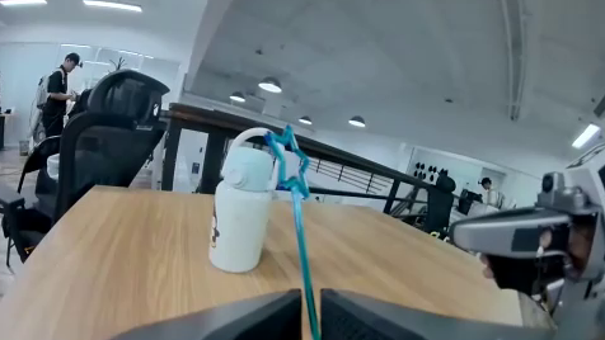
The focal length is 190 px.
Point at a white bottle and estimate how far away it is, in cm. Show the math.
Pixel: (244, 190)
Endpoints: (215, 207), (269, 213)
Apparent span = √((269 − 215)² + (213 − 207)²) = 54 px
Real span ≈ 7.8 cm
Distance = focal length × real span ÷ apparent span = 190 × 7.8 ÷ 54 = 27.4 cm
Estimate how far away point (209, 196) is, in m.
0.550
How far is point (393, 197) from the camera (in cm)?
152.0
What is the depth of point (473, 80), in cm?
292.9
